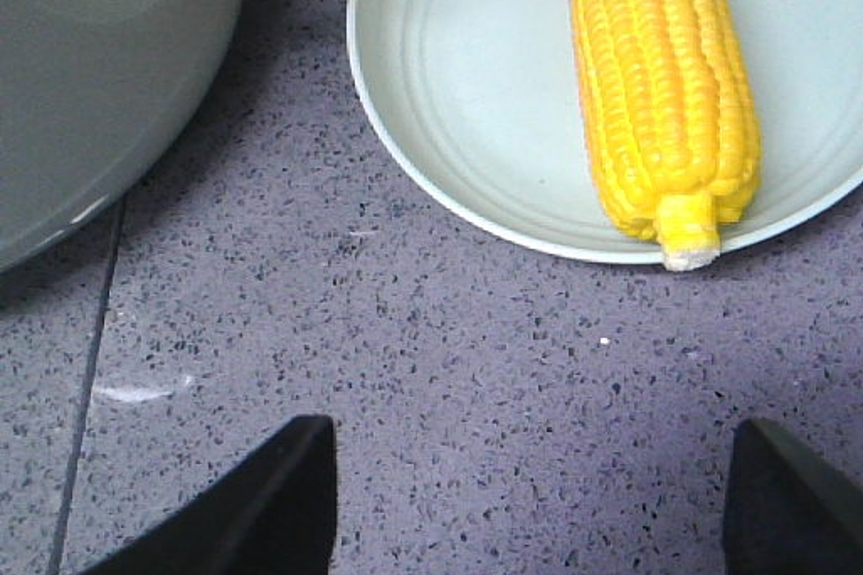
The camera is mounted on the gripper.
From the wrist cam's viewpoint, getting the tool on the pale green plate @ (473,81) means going up.
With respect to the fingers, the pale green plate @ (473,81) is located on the left.
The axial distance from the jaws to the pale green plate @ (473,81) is 19.2 centimetres.
